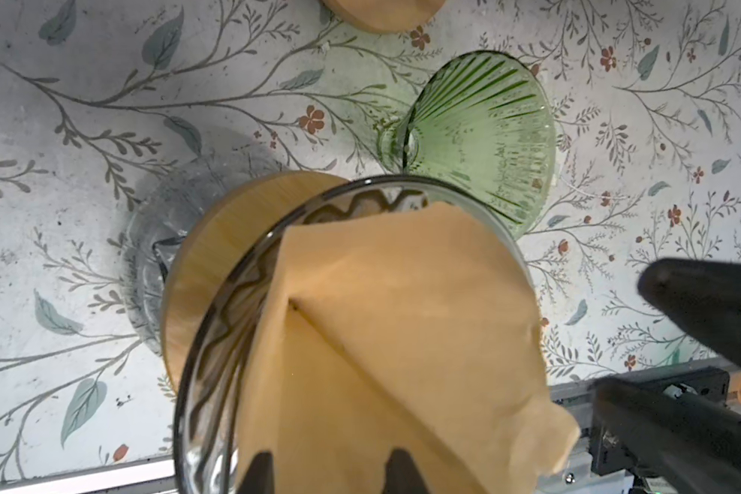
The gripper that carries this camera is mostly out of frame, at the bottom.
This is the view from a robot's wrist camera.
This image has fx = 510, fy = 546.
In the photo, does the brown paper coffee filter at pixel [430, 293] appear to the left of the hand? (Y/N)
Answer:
N
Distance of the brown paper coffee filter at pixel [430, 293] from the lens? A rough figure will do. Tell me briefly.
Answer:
It's about 150 millimetres away.
